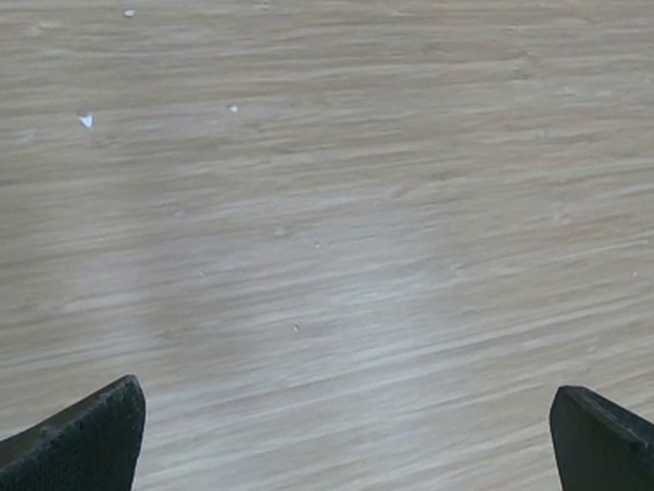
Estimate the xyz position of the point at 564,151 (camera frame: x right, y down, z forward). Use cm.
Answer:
(14.0, -5.5, 39.9)

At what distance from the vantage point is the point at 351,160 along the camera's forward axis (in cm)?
35.2

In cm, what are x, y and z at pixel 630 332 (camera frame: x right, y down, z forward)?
(19.0, 5.4, 41.1)

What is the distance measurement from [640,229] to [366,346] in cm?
19.8

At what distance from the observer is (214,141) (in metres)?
0.330

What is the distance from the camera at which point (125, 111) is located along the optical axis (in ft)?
1.040

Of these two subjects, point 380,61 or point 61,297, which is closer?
point 61,297

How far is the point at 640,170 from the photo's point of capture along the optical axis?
1.371 feet

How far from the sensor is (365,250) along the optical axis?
0.353 m

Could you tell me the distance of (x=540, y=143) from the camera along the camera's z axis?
0.393 meters

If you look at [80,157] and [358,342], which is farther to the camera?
[358,342]

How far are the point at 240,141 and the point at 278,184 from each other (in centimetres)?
2.7

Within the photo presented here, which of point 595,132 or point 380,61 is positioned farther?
point 595,132

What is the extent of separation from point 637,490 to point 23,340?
0.267 metres

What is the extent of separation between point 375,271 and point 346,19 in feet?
0.421

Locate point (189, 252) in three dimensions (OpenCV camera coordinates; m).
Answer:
(-0.063, 0.004, 0.323)

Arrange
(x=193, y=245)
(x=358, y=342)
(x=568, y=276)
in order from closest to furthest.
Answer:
(x=193, y=245) < (x=358, y=342) < (x=568, y=276)

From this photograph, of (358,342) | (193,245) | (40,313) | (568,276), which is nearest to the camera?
(40,313)

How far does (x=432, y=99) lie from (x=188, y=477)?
0.755ft

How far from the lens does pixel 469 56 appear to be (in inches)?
14.92

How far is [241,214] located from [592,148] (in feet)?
0.713

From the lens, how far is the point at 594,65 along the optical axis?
16.08 inches

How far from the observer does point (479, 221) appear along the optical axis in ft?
1.236
